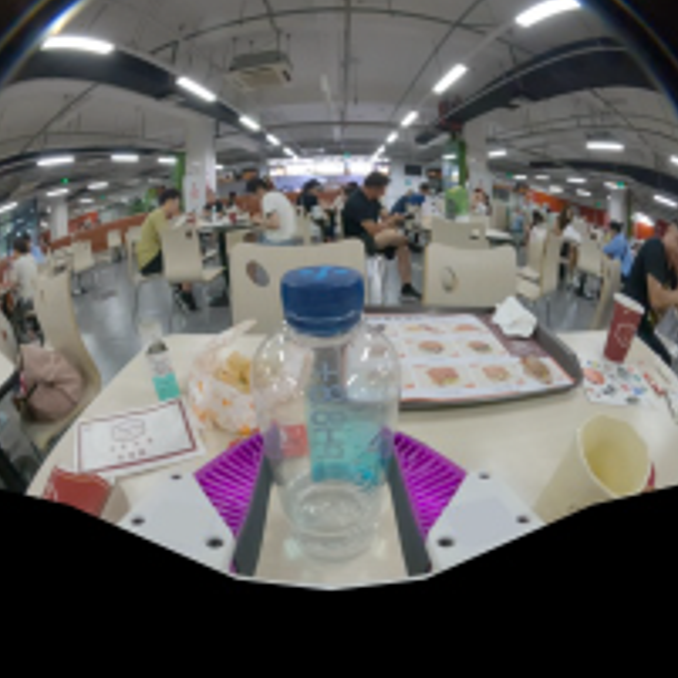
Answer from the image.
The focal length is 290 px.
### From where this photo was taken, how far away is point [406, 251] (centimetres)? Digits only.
250.2

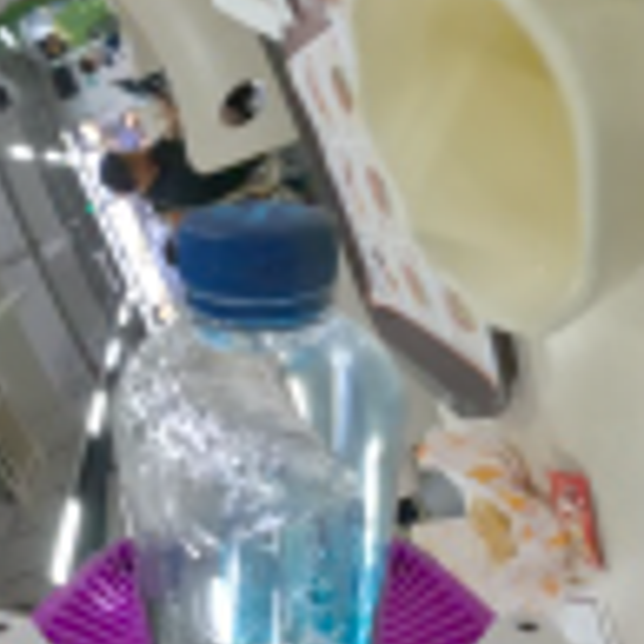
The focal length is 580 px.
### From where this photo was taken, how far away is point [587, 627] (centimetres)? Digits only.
37.7

